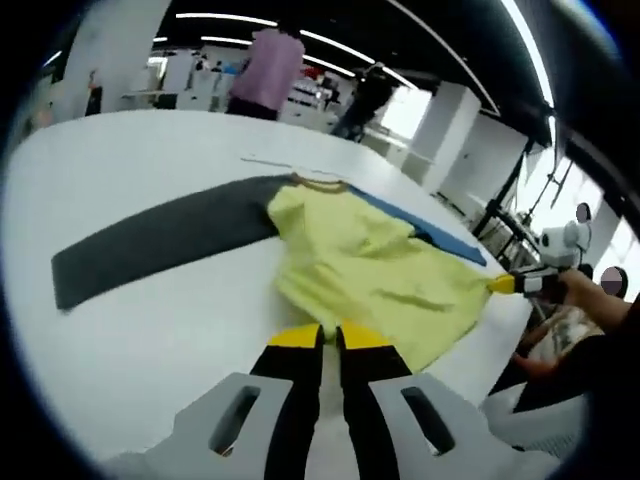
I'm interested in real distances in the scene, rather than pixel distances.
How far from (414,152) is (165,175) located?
3603 mm

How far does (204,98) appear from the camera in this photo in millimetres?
1546

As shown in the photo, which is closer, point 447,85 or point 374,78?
point 374,78

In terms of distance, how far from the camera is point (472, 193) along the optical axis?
3.984 meters

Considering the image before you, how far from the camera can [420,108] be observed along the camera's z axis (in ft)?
14.141

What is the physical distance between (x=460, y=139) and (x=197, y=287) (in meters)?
5.114

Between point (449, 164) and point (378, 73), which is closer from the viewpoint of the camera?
point (378, 73)

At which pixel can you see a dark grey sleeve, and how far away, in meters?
[160,235], 0.188 meters

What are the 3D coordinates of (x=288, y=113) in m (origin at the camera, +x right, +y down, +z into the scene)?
(-0.447, -1.335, 2.028)

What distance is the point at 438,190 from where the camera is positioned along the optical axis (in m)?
4.674

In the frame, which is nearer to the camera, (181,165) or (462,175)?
(181,165)

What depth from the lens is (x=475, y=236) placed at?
80.2cm

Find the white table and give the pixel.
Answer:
(150, 330)

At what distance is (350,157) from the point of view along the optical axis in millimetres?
779

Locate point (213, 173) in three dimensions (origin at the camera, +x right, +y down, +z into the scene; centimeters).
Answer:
(-21.2, -11.3, 33.6)

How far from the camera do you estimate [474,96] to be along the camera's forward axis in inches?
120.24

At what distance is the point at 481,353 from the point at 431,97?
5.742 meters

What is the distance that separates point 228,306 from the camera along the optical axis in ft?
0.551

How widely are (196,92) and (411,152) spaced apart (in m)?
3.140
